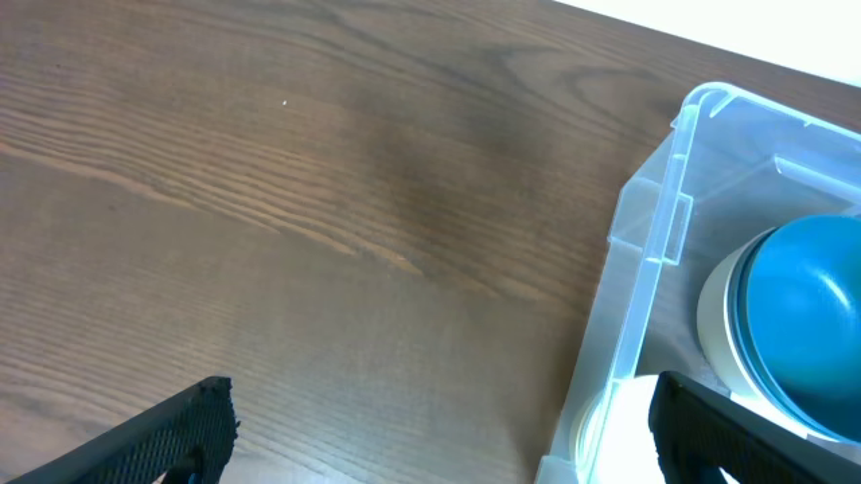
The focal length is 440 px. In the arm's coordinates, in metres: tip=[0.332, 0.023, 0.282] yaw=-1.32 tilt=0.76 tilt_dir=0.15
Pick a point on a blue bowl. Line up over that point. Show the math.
Blue bowl: at (799, 280)
Going straight down, the gripper lands at: (398, 381)
Error right in the image ≈ 0.349 m
Error up in the image ≈ 0.088 m
Image right, in the arm's axes = (cos(yaw), sin(yaw)) = (cos(-1.32), sin(-1.32)) = (0.248, -0.969)
Image up, in the arm's axes = (-sin(yaw), cos(yaw)) = (0.969, 0.248)
Move = error right × image right + error up × image up = 0.349 × (0.248, -0.969) + 0.088 × (0.969, 0.248) = (0.172, -0.316) m
Goal = tip + move = (0.332, 0.023) + (0.172, -0.316) = (0.504, -0.293) m
Distance to move = √(0.172² + (-0.316)²) = 0.360 m
Lined up to begin with (within 0.02 m)? 0.360 ≥ 0.02, so no
